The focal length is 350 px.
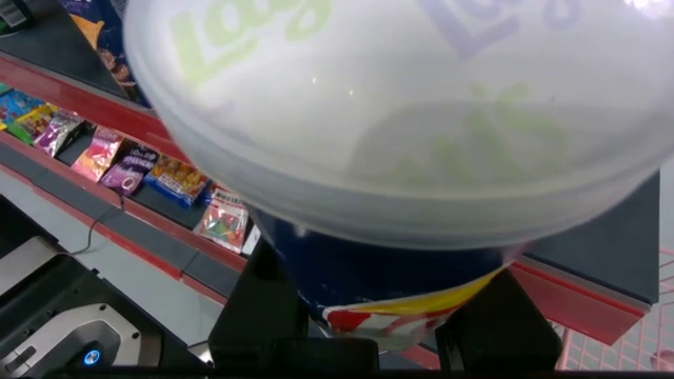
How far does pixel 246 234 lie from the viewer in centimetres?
73.4

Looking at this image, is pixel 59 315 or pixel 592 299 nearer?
pixel 592 299

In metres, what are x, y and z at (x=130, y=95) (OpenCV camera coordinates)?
(-0.229, -0.104, 0.382)

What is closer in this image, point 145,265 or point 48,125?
point 48,125

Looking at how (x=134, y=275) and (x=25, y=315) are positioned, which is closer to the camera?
(x=25, y=315)

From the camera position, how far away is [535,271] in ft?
0.823

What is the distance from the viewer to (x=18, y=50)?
1.558 feet

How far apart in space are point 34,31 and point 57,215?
3.643 feet

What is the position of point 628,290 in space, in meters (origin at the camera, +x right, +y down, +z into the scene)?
(0.200, 0.070, 0.235)

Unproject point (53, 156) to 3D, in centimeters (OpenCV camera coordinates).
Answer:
(-74.4, -8.4, 90.1)

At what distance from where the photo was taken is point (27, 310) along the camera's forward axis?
379 millimetres

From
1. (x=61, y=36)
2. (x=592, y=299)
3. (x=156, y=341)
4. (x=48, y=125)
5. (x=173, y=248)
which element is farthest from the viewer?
(x=173, y=248)

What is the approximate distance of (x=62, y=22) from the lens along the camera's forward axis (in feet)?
1.687

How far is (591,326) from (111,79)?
0.543m

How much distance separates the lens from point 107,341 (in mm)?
375

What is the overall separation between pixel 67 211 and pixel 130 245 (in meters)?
0.336

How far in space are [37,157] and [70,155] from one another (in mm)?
152

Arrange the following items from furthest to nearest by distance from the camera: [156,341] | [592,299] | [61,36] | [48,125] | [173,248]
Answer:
[173,248], [48,125], [61,36], [156,341], [592,299]

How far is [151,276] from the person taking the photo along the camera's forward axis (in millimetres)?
1198

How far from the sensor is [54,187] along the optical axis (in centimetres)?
136.1

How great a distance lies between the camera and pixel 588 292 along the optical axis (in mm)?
241

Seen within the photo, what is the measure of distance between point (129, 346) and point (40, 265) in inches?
5.92

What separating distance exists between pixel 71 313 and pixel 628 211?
0.546 metres
